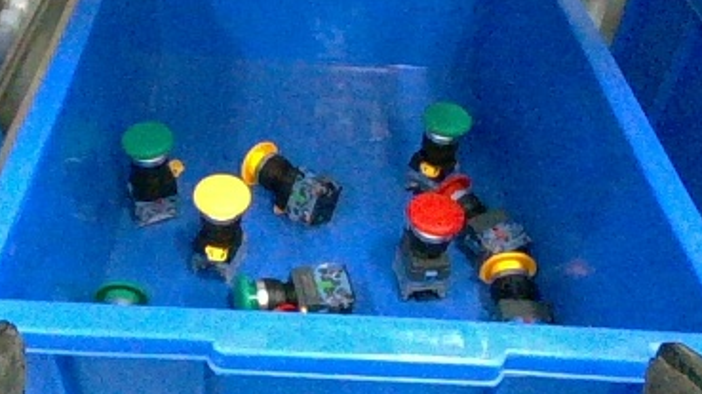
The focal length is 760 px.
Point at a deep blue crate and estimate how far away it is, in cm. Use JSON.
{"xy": [292, 58], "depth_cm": 77.8}
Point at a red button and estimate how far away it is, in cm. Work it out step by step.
Position in the image: (436, 216)
Opposite edges: (407, 206), (463, 224)
Span in the image = √((463 − 407)² + (224 − 206)²) = 59 px
Real span ≈ 4.0 cm
Depth = focal length × real span ÷ span in the image = 760 × 4.0 ÷ 59 = 51.5 cm
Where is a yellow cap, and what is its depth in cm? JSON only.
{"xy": [219, 195], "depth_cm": 54.6}
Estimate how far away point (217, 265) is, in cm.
55.4
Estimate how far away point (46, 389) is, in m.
0.36
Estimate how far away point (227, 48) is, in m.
0.77
